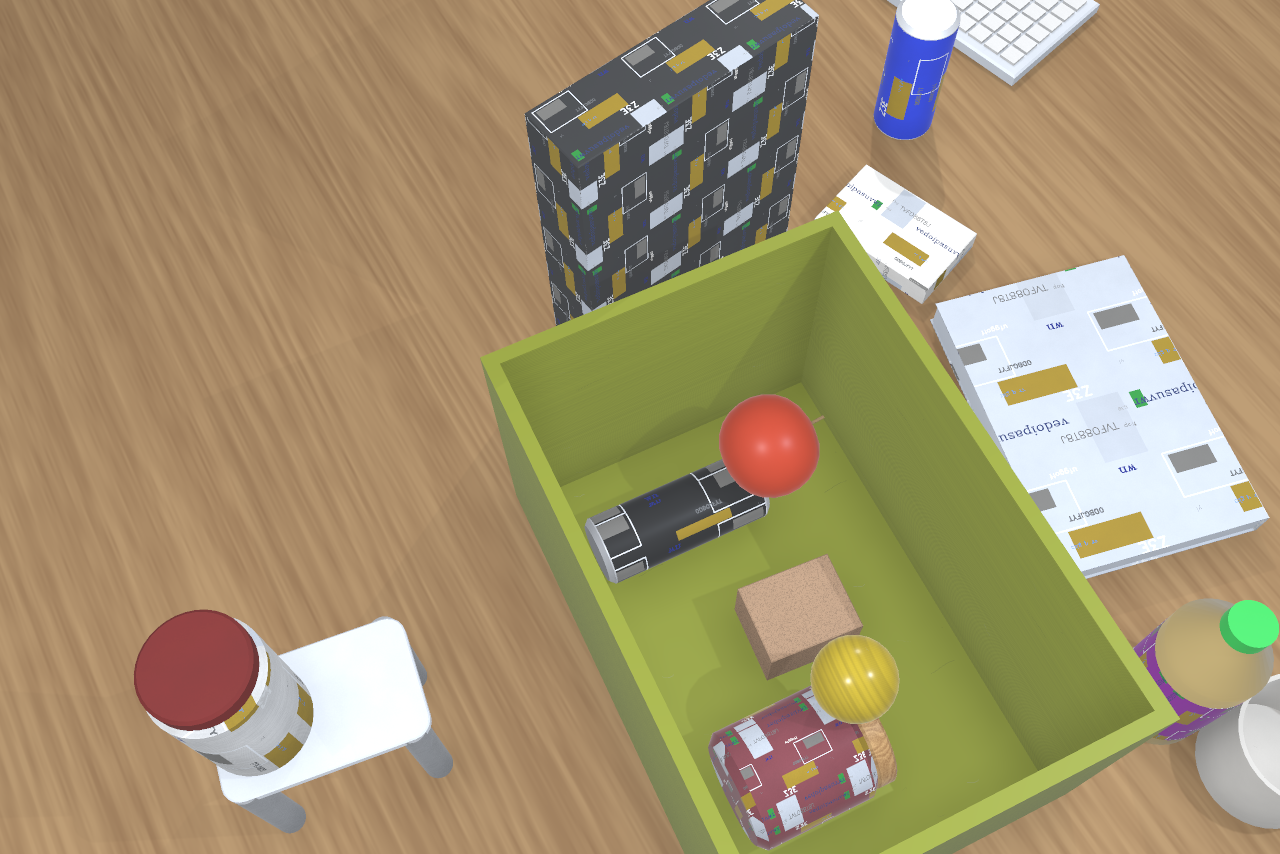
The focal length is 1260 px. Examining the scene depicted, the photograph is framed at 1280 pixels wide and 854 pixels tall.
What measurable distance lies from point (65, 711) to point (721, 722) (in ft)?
1.580

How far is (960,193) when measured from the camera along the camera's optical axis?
1.120 m

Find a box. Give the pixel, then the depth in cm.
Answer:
(795, 615), 89.5 cm

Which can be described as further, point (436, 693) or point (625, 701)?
point (436, 693)

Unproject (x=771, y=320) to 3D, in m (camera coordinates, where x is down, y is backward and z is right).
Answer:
(-0.078, -0.916, 0.096)

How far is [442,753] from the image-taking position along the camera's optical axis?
0.861 meters

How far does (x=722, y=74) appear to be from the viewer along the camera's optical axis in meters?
0.812

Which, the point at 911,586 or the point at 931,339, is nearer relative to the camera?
the point at 911,586

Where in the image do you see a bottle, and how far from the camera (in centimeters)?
[1209, 660], 78.2 centimeters

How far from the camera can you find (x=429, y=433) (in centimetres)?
102.2

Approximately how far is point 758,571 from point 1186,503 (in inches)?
12.94

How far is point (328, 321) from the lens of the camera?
3.516 feet

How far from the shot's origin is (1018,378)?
1.006 m

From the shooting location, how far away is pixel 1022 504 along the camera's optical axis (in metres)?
0.748

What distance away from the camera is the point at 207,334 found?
1.068 m

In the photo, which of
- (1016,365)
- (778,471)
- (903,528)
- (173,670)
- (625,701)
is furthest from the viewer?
(1016,365)

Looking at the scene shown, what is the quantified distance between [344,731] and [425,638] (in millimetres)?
150

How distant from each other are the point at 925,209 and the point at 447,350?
42.7cm

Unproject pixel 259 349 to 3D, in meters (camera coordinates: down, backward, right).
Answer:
(-0.065, -1.060, -0.321)
